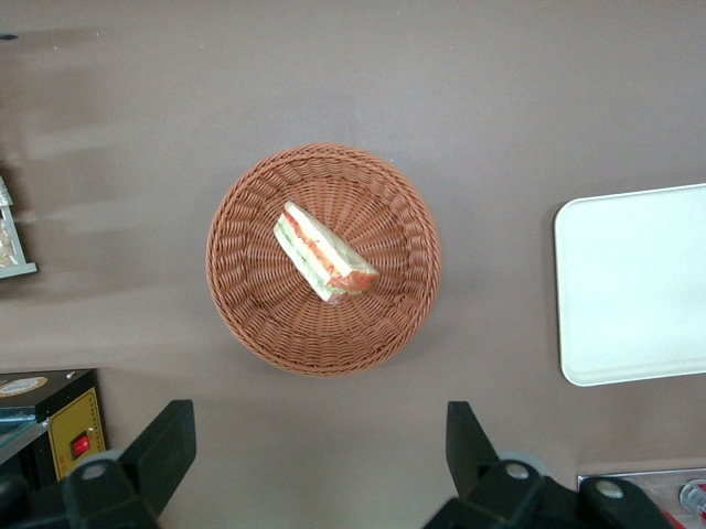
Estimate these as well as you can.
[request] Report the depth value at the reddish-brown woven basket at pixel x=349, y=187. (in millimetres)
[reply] 560 millimetres
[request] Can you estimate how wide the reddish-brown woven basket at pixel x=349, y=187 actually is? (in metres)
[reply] 0.290 metres
